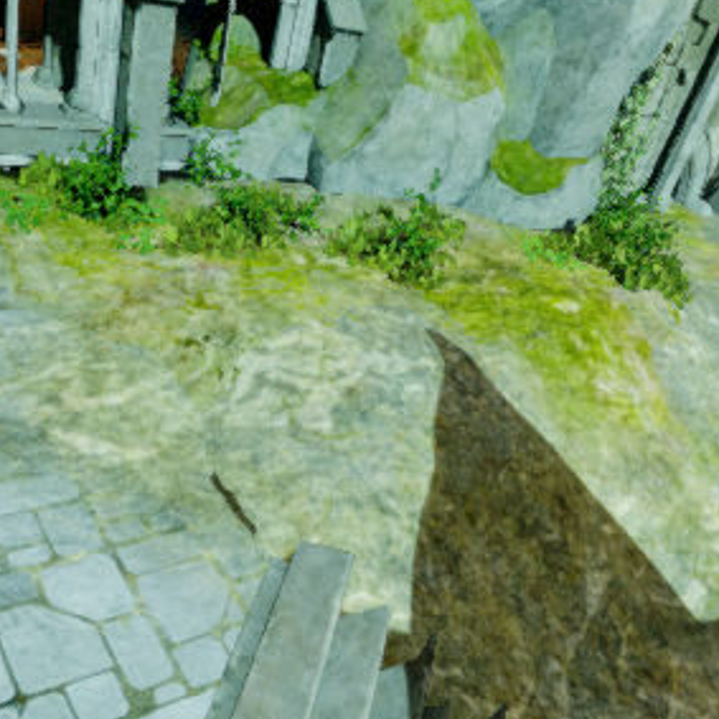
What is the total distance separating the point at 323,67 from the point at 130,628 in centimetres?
998

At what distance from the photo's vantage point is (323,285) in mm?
11900

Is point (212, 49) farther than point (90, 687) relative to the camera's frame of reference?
Yes

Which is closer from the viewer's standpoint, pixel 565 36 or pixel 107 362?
pixel 107 362

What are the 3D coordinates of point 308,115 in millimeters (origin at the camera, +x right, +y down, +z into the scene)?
(-810, -4052, 14034)

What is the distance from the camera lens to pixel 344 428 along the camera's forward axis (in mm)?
9662

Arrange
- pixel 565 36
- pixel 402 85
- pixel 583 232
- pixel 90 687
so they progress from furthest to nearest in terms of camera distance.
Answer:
pixel 583 232, pixel 565 36, pixel 402 85, pixel 90 687

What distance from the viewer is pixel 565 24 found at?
14422mm

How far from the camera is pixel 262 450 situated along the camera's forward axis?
9276 mm

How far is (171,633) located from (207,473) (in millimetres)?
2202

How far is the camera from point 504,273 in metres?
13.3

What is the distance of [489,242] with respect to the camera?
1401 cm

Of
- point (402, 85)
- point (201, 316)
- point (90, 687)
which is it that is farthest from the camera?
point (402, 85)

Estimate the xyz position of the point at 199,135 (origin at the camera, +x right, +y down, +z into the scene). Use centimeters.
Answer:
(-260, -365, 1390)

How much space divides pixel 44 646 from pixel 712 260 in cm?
1788

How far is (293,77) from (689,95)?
11149 millimetres

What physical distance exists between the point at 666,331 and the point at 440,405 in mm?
5376

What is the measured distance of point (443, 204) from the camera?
15005mm

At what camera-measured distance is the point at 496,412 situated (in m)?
10.6

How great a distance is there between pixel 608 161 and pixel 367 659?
477 inches

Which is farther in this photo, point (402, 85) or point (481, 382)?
point (402, 85)

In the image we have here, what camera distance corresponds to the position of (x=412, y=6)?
1374 cm

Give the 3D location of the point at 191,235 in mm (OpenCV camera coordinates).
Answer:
(-2467, -1819, 12458)
